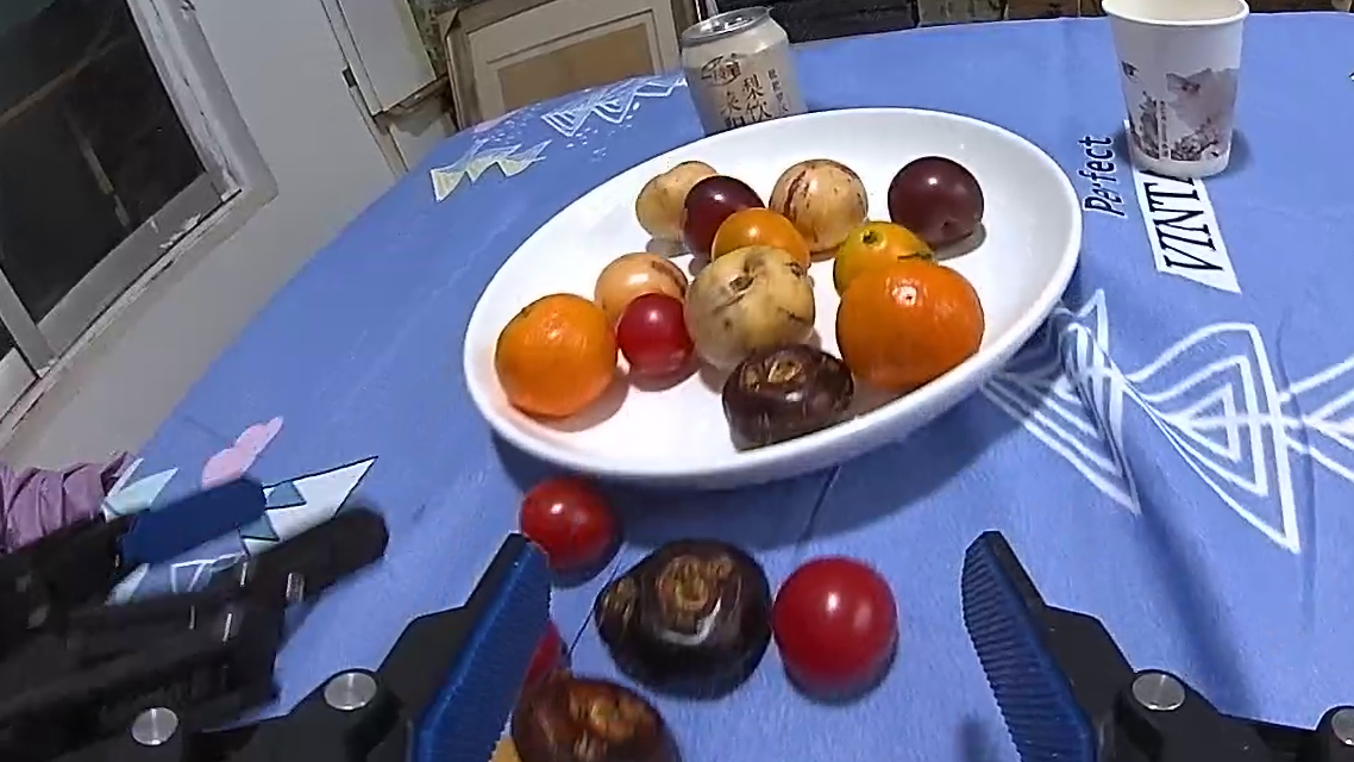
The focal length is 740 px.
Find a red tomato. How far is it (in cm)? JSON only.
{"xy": [837, 622], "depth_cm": 16.6}
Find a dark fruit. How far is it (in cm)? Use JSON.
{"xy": [684, 622], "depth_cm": 18.1}
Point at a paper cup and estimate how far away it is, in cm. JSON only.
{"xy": [1173, 36], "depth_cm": 26.3}
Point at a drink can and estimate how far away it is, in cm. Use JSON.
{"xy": [738, 57], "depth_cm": 38.5}
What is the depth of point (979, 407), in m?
0.238
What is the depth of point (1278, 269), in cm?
24.2
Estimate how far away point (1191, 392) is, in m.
0.209
